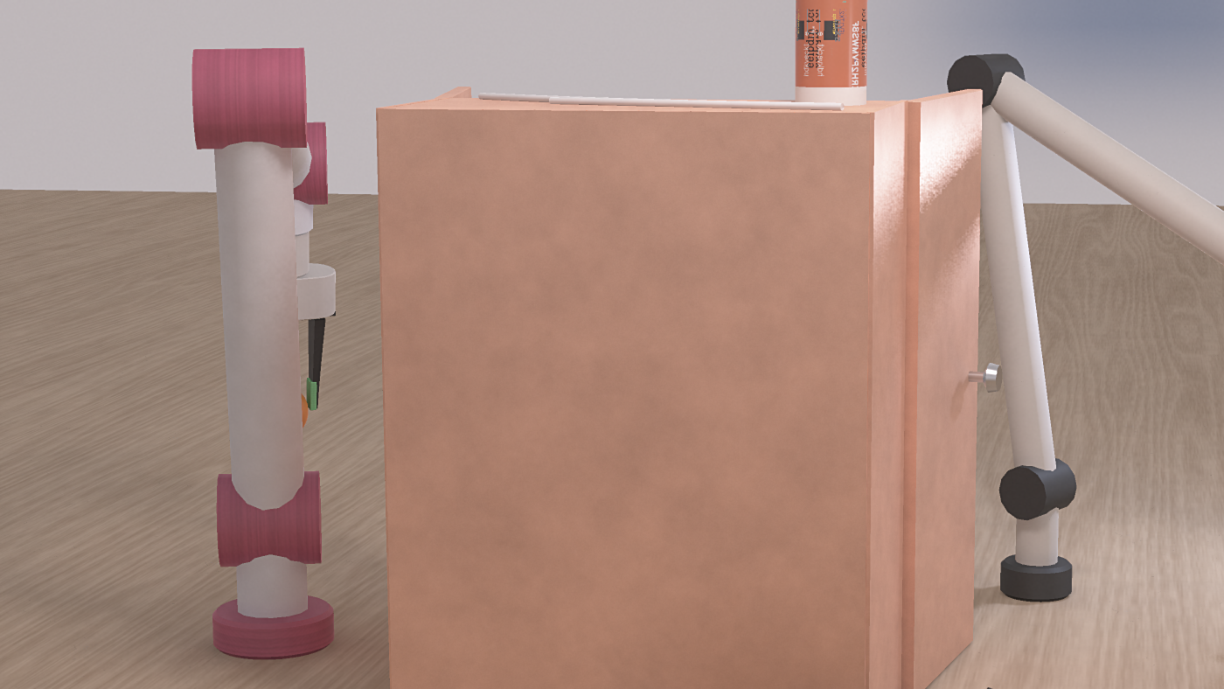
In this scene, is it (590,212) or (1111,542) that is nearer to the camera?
(590,212)

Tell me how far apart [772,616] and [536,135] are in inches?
17.09

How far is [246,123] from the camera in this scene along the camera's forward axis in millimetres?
2009

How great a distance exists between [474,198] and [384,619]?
0.59 metres

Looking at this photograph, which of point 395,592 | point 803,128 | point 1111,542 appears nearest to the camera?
point 803,128

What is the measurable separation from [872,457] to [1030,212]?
443.9 centimetres

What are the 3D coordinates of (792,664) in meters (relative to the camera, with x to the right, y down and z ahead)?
(0.147, 0.260, 1.889)

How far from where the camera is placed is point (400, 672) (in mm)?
1986

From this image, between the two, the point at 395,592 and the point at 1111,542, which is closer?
the point at 395,592

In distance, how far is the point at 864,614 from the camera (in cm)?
186.5

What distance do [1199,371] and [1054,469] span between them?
143.5cm

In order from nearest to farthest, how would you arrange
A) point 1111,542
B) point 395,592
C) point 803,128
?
point 803,128
point 395,592
point 1111,542

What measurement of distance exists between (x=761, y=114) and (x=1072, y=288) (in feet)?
9.75

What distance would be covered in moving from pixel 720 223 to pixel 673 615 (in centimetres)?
32.7

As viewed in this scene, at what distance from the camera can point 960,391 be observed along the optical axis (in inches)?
83.97

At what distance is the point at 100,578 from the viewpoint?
98.23 inches

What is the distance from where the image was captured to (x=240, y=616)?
2.21 metres

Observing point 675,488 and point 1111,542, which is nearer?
point 675,488

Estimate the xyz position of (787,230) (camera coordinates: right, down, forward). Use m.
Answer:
(0.138, -0.090, 1.834)

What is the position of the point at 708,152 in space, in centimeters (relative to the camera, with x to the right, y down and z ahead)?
(7.7, -15.2, 184.2)

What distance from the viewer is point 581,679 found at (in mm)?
1941

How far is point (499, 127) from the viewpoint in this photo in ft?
6.19

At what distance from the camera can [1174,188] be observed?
2231 millimetres
